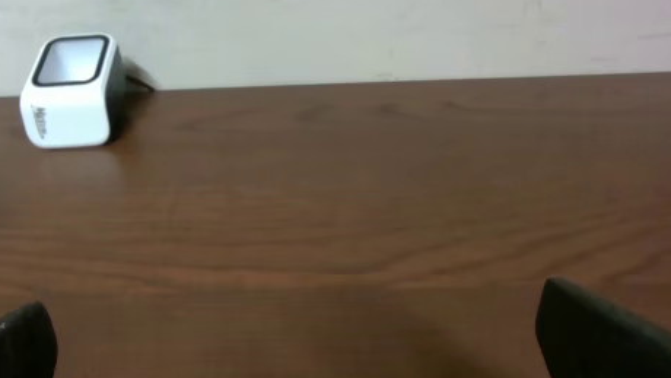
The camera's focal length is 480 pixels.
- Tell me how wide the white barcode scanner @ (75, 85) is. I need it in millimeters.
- Approx. 103 mm.
